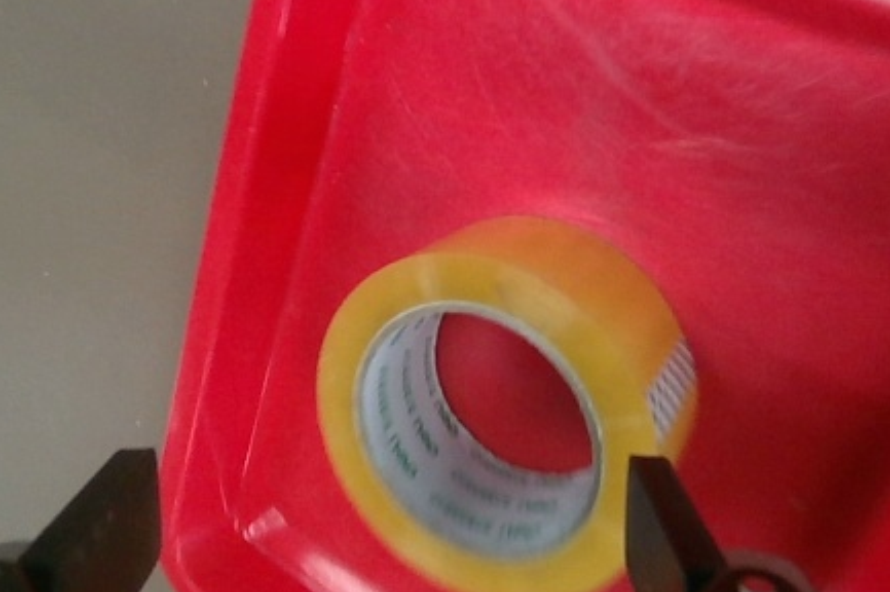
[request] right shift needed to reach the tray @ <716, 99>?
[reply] yes
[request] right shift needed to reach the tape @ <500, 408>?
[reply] yes
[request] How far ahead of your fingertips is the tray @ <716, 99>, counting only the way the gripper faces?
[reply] About 76 mm, forward only.
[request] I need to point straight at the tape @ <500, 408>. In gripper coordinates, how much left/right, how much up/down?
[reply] The gripper should go 29 mm right and 35 mm down.
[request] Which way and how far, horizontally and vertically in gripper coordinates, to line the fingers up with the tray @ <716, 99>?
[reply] To center the tray @ <716, 99> on the tool axis, the gripper moves 88 mm right and 76 mm up.
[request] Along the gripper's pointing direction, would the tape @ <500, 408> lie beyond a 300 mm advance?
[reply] no
